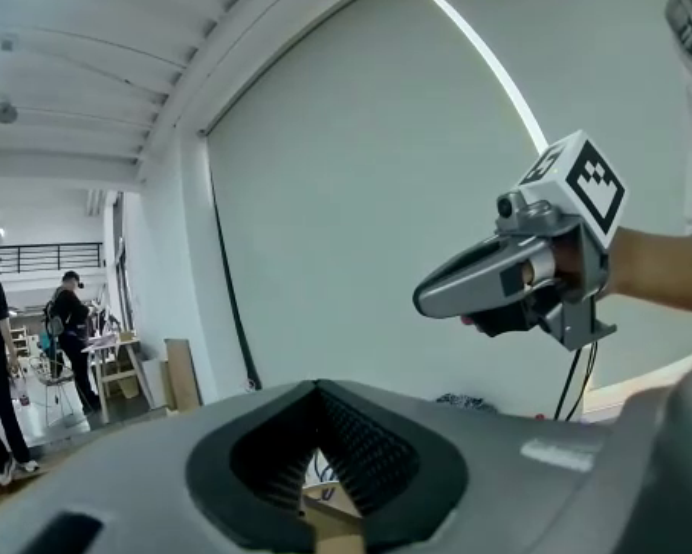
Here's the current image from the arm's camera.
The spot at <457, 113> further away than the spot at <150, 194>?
No.
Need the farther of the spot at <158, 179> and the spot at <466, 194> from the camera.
That's the spot at <158, 179>.
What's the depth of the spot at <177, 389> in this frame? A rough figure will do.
That's 1.6 m.
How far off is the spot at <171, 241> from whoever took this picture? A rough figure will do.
Somewhere near 1.4 m.
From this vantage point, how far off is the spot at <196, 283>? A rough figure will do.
Depth: 1.3 m.
